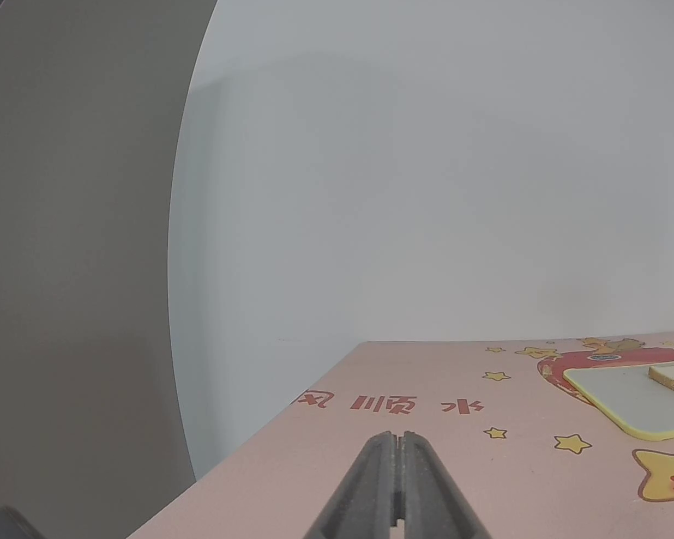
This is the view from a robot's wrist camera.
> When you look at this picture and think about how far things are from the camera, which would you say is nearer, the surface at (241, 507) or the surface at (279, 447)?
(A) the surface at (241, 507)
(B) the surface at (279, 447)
(A) the surface at (241, 507)
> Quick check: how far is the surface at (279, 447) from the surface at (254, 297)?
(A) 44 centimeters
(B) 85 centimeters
(A) 44 centimeters
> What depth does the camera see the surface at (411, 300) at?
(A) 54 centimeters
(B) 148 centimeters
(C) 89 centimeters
(A) 54 centimeters
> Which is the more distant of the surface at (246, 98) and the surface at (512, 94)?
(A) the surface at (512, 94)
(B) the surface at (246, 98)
(B) the surface at (246, 98)
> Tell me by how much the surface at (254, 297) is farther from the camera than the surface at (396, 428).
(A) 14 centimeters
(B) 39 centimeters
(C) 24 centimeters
(B) 39 centimeters
